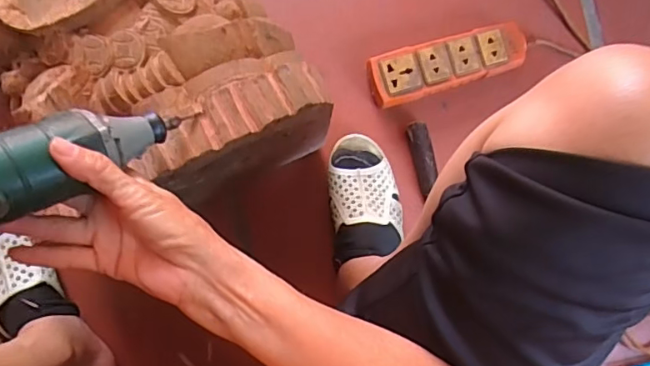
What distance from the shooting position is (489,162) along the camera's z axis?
0.297m

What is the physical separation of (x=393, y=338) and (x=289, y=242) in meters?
0.327

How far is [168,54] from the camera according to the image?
453 mm

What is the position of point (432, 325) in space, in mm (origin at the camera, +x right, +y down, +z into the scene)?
(71, 94, 333)

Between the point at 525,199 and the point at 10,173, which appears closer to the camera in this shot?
the point at 525,199

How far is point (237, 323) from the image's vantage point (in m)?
0.351

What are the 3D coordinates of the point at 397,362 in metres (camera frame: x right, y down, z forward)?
(0.049, 0.120, 0.337)

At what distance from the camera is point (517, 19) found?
27.56 inches

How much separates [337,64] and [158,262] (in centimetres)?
41.3

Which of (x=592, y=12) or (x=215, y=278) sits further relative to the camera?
(x=592, y=12)

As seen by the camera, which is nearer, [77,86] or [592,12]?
[77,86]

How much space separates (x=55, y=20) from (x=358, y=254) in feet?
1.191

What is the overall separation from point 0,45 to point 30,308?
0.860 ft

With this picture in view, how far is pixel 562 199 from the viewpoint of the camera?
0.266 metres

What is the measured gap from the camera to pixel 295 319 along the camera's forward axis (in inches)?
13.71

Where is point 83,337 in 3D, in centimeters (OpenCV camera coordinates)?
(-26.4, 17.0, 56.8)

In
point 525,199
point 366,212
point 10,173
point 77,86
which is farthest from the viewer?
point 366,212

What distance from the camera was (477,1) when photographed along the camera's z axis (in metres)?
0.698

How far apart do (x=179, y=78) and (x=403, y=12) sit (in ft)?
1.167

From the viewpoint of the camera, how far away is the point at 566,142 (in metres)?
0.270

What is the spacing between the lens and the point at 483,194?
0.963ft

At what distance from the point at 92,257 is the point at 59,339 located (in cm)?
22.4

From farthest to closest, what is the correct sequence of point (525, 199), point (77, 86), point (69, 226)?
point (77, 86)
point (69, 226)
point (525, 199)
